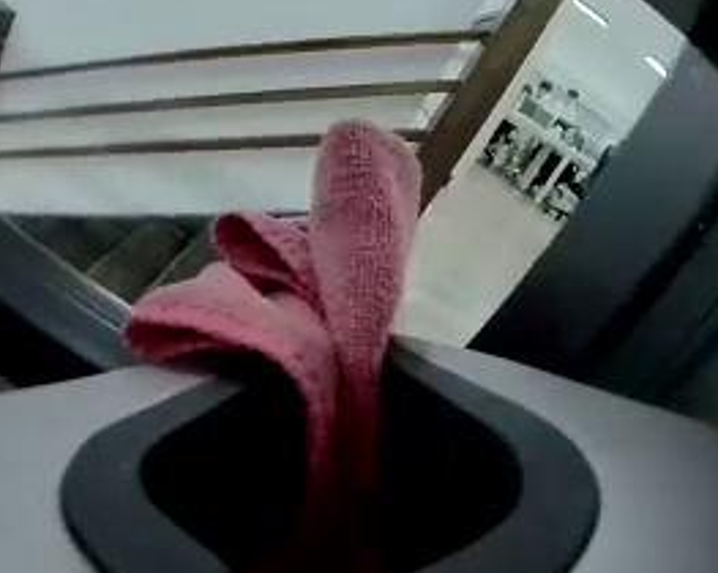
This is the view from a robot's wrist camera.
Measured in 3D, the distance from the cloth near (318, 304) to the spot at (432, 72) is 1.28 m.
The z-distance from the camera to the cloth near (318, 304) is 0.10 m.
The distance from the camera to the spot at (550, 72) is 4.46 m.
